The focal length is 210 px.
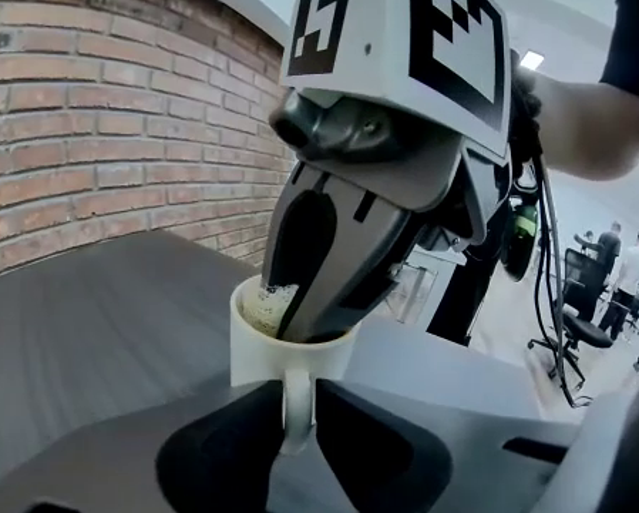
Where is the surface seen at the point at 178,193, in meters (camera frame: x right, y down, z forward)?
(-0.412, -0.196, 0.555)

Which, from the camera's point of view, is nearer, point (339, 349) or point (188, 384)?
point (339, 349)

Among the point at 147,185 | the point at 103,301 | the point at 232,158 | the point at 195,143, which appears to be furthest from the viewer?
the point at 232,158

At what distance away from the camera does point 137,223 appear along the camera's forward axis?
45.8 centimetres

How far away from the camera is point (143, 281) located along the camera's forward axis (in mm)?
274

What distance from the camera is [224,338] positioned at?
0.209 m

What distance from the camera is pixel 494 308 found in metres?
2.259

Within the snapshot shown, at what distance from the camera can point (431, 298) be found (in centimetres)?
82.2

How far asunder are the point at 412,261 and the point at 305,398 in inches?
32.93

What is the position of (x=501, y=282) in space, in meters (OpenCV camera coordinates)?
(2.305, 0.285, 2.300)

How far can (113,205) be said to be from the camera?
38.8 cm

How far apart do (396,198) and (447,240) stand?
2.94 inches

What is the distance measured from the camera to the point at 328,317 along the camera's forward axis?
0.108 metres

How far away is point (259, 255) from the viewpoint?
3.423 feet

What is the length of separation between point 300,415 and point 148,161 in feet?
2.138

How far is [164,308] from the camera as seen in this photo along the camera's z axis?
23.0cm

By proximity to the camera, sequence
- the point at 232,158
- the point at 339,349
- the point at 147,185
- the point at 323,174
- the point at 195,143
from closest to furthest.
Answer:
the point at 339,349, the point at 323,174, the point at 147,185, the point at 195,143, the point at 232,158

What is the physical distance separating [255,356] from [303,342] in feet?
0.104

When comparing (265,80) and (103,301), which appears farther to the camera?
(265,80)

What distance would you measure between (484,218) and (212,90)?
784 millimetres

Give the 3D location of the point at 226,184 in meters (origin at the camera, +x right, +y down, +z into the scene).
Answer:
(-0.330, -0.266, 0.726)

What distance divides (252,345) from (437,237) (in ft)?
0.422
